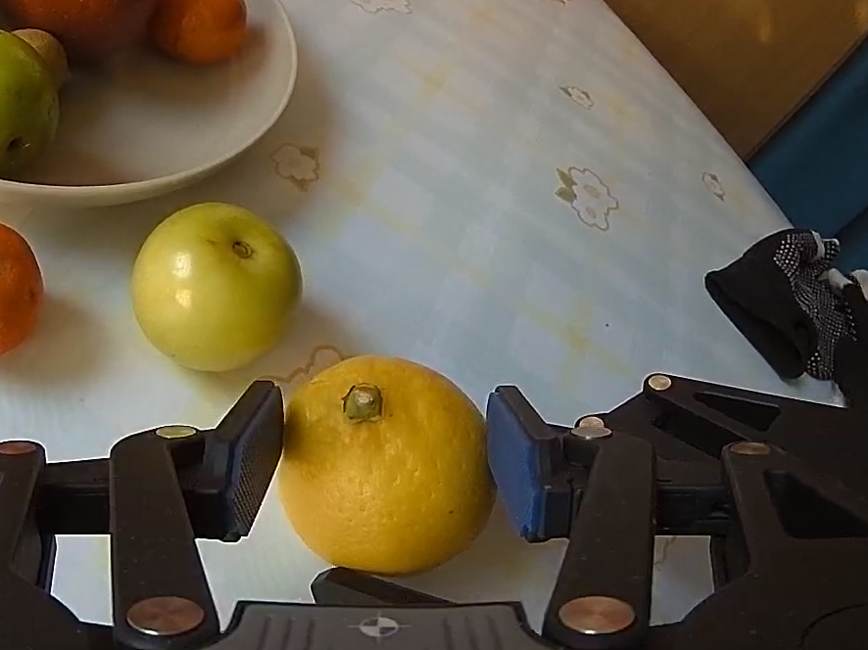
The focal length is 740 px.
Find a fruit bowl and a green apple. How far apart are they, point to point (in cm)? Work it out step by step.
Fruit bowl: pixel (238, 113), depth ≈ 25.7 cm
Green apple: pixel (215, 283), depth ≈ 17.7 cm
Offset in the image plane ≈ 5.6 cm
Depth offset = 25.7 − 17.7 = 8.0 cm
Distance = √(offset in the image plane² + depth offset²) = √(5.6² + 8.0²) = 9.8 cm
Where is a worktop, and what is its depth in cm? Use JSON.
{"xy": [493, 151], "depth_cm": 34.9}
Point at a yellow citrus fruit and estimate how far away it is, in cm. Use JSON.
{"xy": [385, 464], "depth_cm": 14.0}
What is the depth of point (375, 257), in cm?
26.7
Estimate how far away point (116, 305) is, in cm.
20.4
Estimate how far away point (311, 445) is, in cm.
14.4
